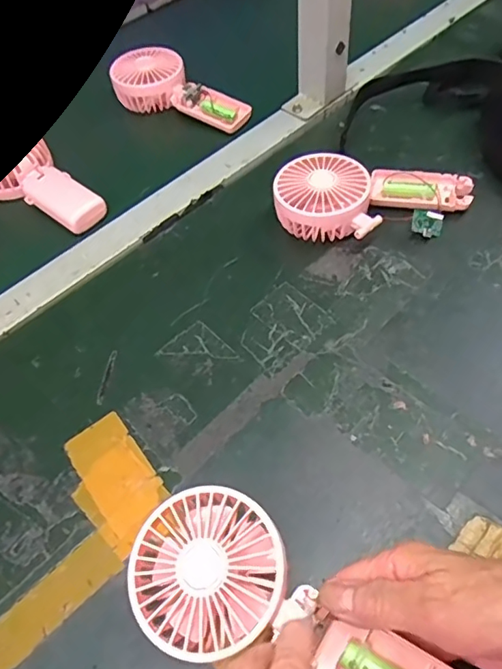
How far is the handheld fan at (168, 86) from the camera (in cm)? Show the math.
Opposite edges: (108, 74), (251, 106)
Real size ≈ 17.2 cm
Apparent size = √((251 - 108)² + (106 - 74)²) = 147 px
Focal length ≈ 530 px
Distance = focal length × real size / apparent size = 530 × 17.2 / 147 = 62.0 cm
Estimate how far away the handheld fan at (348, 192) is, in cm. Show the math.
Opposite edges: (273, 196), (473, 196)
Real size ≈ 18.8 cm
Apparent size = 473 - 273 = 200 px
Distance = focal length × real size / apparent size = 530 × 18.8 / 200 = 49.8 cm
